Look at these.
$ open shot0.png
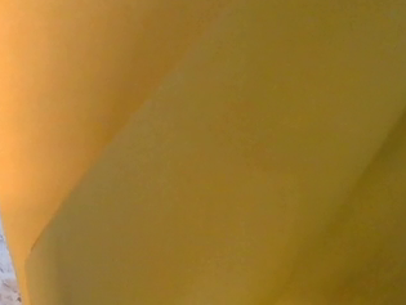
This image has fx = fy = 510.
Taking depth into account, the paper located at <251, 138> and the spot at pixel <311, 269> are 21 mm apart.
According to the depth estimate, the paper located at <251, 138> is 68 mm from the camera.
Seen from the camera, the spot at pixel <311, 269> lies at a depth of 72 mm.
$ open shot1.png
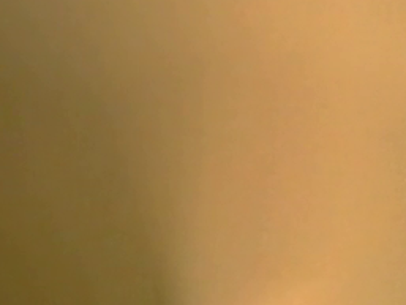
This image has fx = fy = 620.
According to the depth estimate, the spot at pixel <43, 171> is 66 mm from the camera.
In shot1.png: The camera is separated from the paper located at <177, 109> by 78 mm.
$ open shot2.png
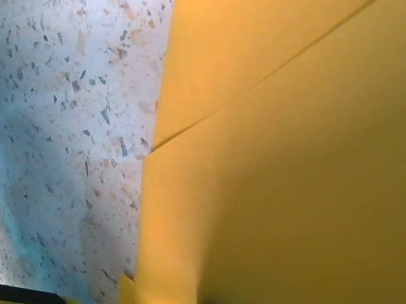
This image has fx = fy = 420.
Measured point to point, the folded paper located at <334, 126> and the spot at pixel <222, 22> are 25 mm apart.
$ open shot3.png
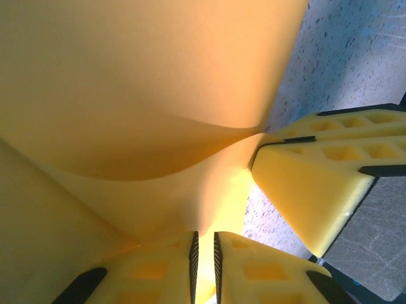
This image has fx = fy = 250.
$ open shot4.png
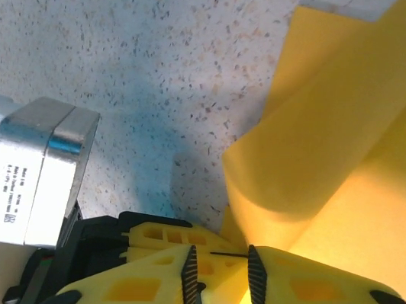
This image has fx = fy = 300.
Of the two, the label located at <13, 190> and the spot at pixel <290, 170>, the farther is the spot at pixel <290, 170>.
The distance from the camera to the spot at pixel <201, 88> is 148 mm.
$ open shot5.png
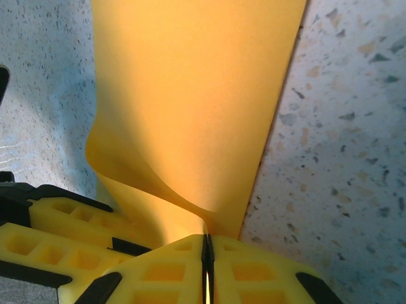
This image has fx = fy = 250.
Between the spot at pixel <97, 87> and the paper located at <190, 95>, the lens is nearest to the paper located at <190, 95>.
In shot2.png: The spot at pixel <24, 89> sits 121 mm from the camera.
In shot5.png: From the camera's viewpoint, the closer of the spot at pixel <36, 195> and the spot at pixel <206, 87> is the spot at pixel <206, 87>.
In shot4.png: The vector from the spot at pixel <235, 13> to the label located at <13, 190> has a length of 106 mm.
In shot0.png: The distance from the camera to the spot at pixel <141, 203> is 79 mm.
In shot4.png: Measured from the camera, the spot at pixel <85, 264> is 134 mm away.
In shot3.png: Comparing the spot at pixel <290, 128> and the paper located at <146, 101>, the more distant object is the spot at pixel <290, 128>.
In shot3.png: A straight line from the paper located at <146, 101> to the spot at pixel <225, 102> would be 29 mm long.
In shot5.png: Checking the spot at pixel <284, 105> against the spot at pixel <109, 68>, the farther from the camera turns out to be the spot at pixel <109, 68>.
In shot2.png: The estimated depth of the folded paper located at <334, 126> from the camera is 60 mm.
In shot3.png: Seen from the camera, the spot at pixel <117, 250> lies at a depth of 70 mm.
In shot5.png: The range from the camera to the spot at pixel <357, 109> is 56 mm.
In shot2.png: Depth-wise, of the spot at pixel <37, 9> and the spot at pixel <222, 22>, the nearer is the spot at pixel <222, 22>.
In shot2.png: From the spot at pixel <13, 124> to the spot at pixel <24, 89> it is 17 mm.
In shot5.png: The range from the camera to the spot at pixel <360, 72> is 54 mm.
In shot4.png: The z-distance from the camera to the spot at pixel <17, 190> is 98 mm.
